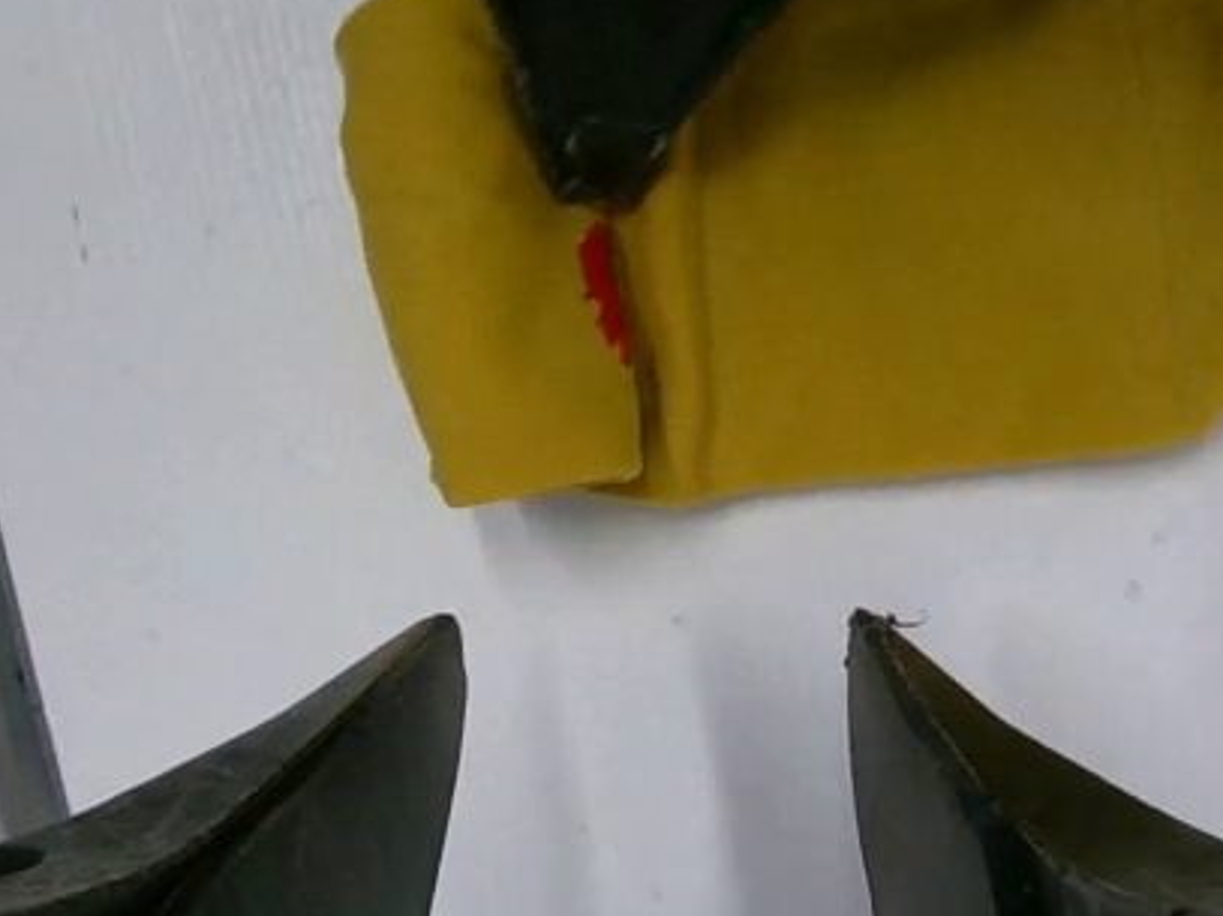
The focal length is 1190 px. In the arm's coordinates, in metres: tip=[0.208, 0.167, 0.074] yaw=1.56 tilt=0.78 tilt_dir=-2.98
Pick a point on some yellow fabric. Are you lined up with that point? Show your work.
Yellow fabric: pixel (990, 214)
Going straight down, the gripper lands at: (728, 561)
Error right in the image ≈ 0.045 m
Error up in the image ≈ 0.060 m
Image right, in the arm's axes = (cos(yaw), sin(yaw)) = (cos(1.56), sin(1.56)) = (0.011, 1.000)
Image up, in the arm's axes = (-sin(yaw), cos(yaw)) = (-1.000, 0.011)
Move = error right × image right + error up × image up = 0.045 × (0.011, 1.000) + 0.060 × (-1.000, 0.011) = (-0.060, 0.046) m
Goal = tip + move = (0.208, 0.167) + (-0.060, 0.046) = (0.148, 0.213) m
Length of the move = √((-0.060)² + 0.046²) = 0.076 m
Lined up (within 0.02 m)? 0.076 ≥ 0.02, so no
